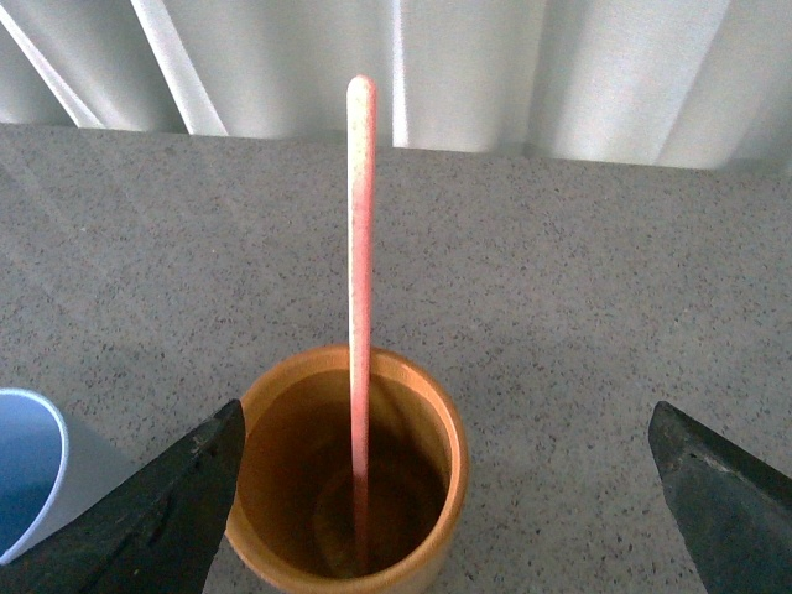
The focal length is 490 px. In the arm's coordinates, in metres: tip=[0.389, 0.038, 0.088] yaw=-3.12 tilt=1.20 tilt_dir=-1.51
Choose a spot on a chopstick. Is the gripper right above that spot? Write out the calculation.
Chopstick: at (360, 246)
Going straight down, the gripper lands at: (440, 502)
Gap right in the picture: about -0.021 m
Gap up in the picture: about 0.059 m
Picture right, in the arm's axes = (cos(yaw), sin(yaw)) = (cos(-3.12), sin(-3.12)) = (-1.000, -0.022)
Picture up, in the arm's axes = (-sin(yaw), cos(yaw)) = (0.022, -1.000)
Move = gap right * picture right + gap up * picture up = -0.021 * (-1.000, -0.022) + 0.059 * (0.022, -1.000) = (0.022, -0.059) m
New position = tip + move = (0.389, 0.038) + (0.022, -0.059) = (0.411, -0.021) m
Length of the move = sqrt(0.022^2 + (-0.059)^2) = 0.063 m
Lined up (within 0.02 m)? 0.063 >= 0.02, so no
